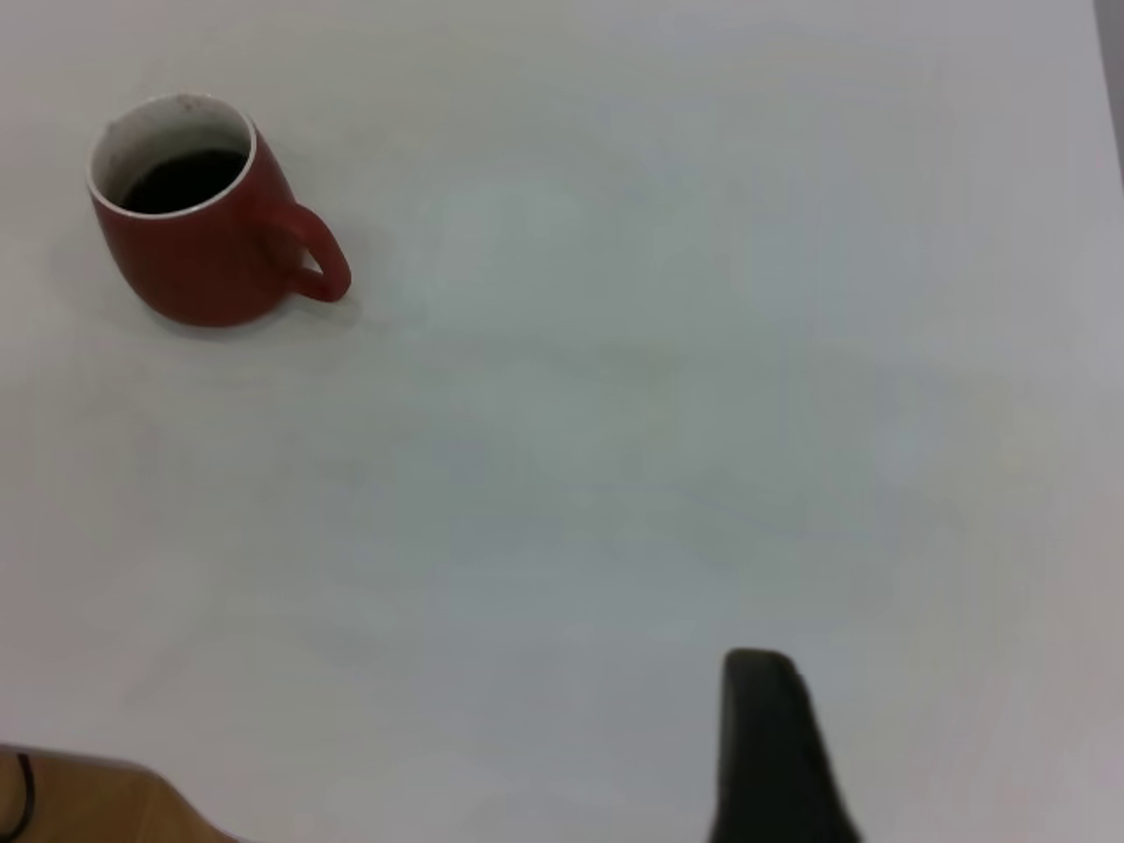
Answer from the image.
the red cup aperture needed (cm): 9.4
estimated depth of the red cup (cm): 52.3
viewer distance to the coffee (cm): 54.4
